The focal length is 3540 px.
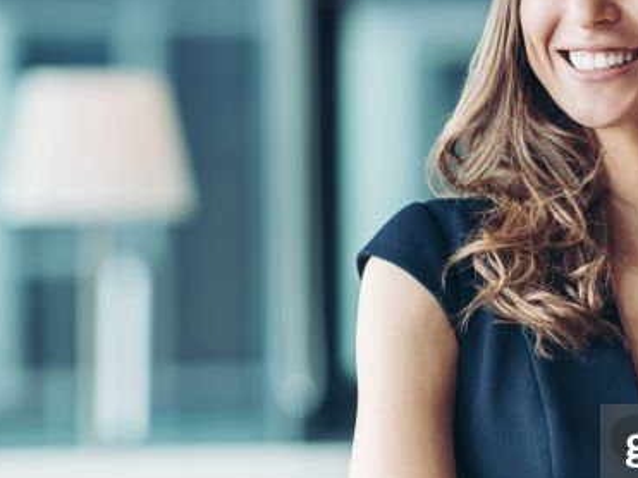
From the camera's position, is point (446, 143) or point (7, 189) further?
point (7, 189)

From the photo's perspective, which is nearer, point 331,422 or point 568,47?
point 568,47

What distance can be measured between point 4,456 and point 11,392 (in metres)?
1.63

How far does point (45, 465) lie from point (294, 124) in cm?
130

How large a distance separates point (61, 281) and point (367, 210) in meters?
1.45

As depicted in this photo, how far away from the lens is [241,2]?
1021 centimetres

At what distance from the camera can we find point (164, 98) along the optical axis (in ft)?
28.8

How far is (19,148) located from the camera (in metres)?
8.74

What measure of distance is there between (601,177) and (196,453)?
6055 millimetres

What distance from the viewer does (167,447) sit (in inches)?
353

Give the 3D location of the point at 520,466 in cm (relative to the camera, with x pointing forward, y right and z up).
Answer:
(269, 15, -17)

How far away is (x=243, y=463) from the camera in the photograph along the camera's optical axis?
852 cm

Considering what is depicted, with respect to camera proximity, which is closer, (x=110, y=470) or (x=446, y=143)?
(x=446, y=143)

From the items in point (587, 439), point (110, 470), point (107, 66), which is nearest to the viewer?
point (587, 439)

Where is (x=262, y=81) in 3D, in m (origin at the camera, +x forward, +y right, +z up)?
(9.59, -0.15, 0.43)

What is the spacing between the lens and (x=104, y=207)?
854 centimetres

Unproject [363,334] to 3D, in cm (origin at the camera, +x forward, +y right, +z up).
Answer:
(275, 3, -7)

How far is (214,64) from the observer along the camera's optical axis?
34.3ft

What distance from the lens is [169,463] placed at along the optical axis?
8.55 metres

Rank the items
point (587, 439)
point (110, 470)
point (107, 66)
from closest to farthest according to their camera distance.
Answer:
point (587, 439) → point (110, 470) → point (107, 66)

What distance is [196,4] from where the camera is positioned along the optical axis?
10.9 metres

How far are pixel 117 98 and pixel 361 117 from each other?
1.14 m

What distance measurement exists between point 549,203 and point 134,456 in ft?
19.7
